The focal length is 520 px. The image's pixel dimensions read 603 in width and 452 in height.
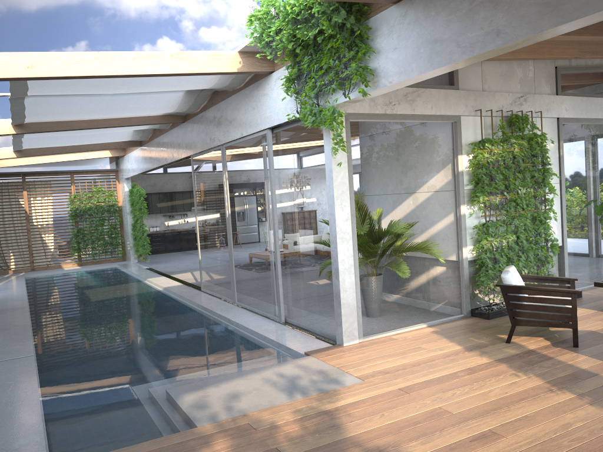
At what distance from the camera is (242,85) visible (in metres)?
7.91

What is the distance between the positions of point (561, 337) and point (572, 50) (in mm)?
3917

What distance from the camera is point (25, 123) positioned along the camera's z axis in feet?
30.3

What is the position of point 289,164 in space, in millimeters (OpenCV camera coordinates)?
(-161, -819, 6954)

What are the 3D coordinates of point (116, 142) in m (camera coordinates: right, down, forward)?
(-4.95, -2.25, 14.00)

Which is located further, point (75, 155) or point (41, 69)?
point (75, 155)

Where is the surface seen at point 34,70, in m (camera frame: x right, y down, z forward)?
(-2.85, -1.65, 5.57)

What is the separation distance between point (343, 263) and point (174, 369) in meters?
2.23

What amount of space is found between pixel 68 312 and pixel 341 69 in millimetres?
7078

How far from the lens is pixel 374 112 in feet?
20.1

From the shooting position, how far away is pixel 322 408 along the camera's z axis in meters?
4.26

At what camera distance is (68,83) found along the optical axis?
6572 millimetres

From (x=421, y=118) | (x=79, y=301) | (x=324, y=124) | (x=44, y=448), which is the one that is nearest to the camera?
(x=44, y=448)

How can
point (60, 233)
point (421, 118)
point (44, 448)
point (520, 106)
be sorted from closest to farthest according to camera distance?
1. point (44, 448)
2. point (421, 118)
3. point (520, 106)
4. point (60, 233)

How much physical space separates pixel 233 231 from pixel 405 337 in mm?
3714

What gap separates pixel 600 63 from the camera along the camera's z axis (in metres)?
8.26

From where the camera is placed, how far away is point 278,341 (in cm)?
648

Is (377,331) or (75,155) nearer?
(377,331)

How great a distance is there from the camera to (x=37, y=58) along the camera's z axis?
5582mm

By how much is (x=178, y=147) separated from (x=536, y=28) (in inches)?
344

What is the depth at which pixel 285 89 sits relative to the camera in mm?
6358

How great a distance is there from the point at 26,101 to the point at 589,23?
7432 mm

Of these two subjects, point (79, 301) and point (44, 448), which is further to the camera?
point (79, 301)
